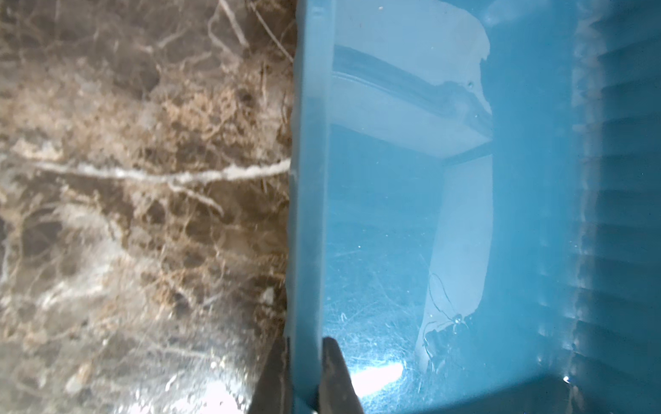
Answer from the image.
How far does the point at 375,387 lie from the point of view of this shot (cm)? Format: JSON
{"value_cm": 17.1}
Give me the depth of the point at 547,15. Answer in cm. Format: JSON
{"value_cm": 18.8}
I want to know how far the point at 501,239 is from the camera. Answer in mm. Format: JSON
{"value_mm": 192}
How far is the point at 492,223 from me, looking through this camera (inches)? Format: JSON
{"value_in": 7.4}
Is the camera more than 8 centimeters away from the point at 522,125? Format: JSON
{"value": true}
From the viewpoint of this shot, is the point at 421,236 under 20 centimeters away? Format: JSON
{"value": true}
